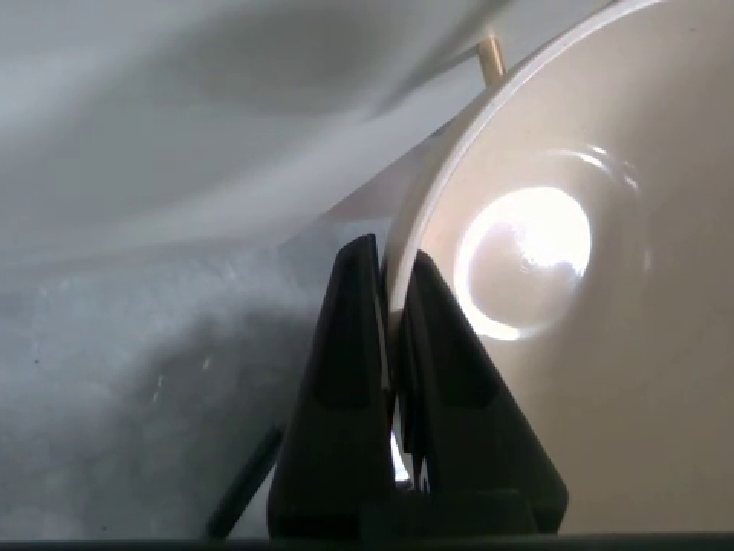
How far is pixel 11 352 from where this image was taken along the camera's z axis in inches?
23.45

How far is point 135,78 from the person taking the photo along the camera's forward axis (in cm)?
14.8

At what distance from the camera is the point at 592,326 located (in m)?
0.178

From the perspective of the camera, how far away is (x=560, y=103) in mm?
139

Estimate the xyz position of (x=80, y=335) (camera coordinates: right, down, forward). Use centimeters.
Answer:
(-37.7, 8.0, 63.1)

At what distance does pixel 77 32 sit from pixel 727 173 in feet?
0.621

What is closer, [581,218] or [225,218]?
[581,218]

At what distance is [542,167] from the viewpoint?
0.517ft

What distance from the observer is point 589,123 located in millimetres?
150

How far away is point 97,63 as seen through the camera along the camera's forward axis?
5.32 inches

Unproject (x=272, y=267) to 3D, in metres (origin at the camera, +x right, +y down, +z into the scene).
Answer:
(-0.146, -0.013, 0.759)

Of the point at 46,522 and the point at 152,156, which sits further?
the point at 46,522

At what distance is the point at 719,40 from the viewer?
0.128 meters

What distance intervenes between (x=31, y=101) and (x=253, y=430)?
25.44 inches

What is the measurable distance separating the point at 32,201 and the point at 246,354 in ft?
1.695

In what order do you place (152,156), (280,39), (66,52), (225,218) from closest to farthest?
(66,52), (280,39), (152,156), (225,218)

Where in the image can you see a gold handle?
(487, 57)

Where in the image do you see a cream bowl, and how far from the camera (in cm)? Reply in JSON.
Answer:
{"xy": [669, 381], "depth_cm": 16.8}

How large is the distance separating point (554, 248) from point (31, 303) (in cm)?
66.2
